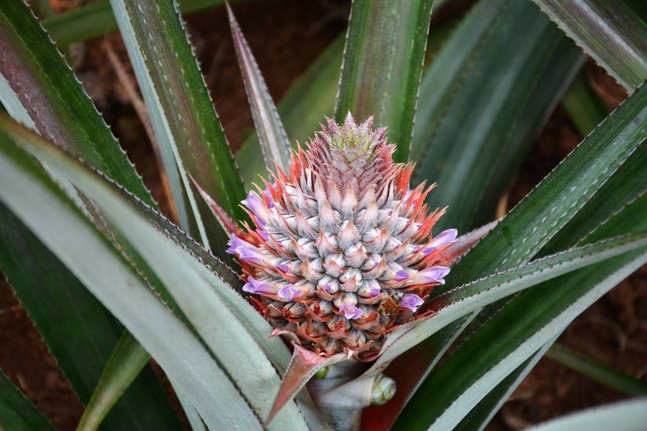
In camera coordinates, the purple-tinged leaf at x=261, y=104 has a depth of 0.46 meters.
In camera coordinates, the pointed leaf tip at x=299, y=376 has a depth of 0.36 meters.
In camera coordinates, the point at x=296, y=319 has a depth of 0.41 meters.
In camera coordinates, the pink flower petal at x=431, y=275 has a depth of 0.40 meters.
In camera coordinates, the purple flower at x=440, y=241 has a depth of 0.41 meters.
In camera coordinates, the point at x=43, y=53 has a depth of 0.40 meters.
